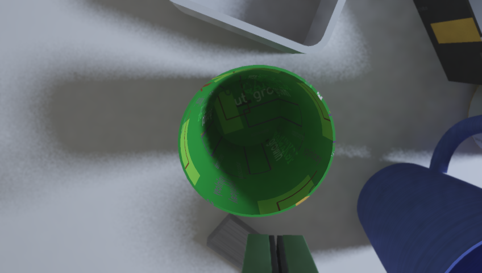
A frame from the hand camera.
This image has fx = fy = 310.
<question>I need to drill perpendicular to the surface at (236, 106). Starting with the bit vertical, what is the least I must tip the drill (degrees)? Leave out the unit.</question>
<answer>0</answer>
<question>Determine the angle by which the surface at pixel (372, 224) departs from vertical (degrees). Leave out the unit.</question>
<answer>6</answer>
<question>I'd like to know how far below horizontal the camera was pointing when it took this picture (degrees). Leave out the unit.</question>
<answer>75</answer>
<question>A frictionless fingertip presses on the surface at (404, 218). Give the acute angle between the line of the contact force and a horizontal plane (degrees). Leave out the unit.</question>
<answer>4</answer>
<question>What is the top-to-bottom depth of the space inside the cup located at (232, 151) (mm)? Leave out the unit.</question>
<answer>73</answer>
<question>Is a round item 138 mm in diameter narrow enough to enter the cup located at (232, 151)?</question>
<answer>no</answer>
